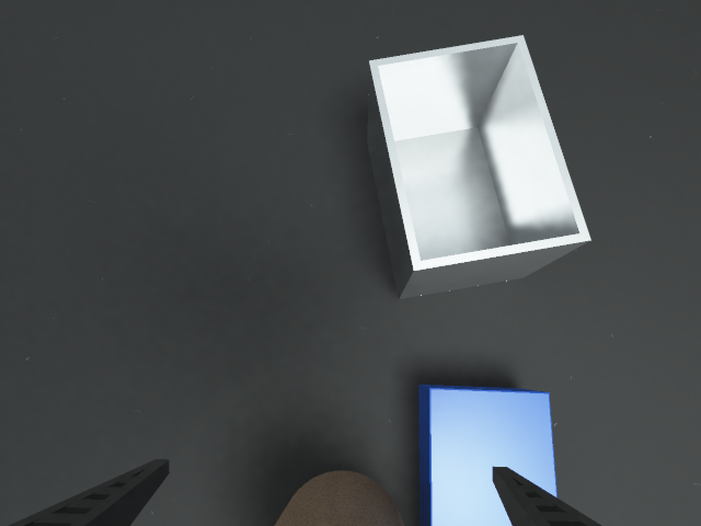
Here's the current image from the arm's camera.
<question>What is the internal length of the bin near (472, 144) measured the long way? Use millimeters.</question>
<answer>121 mm</answer>
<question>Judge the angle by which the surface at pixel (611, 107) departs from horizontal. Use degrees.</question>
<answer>0 deg</answer>
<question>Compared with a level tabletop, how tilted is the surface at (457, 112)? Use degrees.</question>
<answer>90 deg</answer>
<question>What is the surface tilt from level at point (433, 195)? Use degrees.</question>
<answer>0 deg</answer>
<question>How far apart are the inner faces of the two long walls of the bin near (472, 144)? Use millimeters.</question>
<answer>84 mm</answer>
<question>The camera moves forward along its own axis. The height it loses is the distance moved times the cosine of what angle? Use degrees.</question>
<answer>14 deg</answer>
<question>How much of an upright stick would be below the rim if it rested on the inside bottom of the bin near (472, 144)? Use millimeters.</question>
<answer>89 mm</answer>
